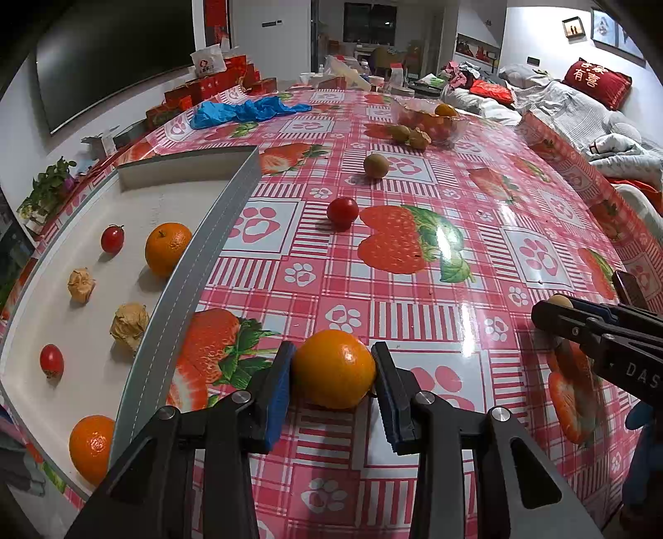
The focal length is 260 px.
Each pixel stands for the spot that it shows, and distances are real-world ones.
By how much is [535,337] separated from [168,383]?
0.750 feet

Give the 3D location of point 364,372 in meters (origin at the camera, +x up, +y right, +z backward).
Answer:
(-0.036, 0.012, -0.098)

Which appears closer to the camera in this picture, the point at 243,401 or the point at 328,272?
the point at 243,401

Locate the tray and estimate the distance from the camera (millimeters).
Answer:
[194, 265], 135 millimeters

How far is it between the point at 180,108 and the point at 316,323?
1.891 meters

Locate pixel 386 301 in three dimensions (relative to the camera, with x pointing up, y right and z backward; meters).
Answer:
(-0.010, 0.031, -0.150)

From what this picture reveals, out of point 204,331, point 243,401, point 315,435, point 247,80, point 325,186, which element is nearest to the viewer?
point 243,401

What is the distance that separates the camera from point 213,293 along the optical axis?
5.95 inches

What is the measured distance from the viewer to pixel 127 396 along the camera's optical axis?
7.5cm

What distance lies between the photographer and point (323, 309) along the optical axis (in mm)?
146

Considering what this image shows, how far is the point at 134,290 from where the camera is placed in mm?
144

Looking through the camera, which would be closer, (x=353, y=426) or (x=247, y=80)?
(x=353, y=426)

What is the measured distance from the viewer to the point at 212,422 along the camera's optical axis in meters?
0.062

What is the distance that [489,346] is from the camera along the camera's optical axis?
13.0 cm

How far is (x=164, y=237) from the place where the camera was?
5.29 inches

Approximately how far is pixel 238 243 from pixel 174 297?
2.89 inches

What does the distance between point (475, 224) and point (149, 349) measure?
0.830 feet

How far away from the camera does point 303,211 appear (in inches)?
7.92
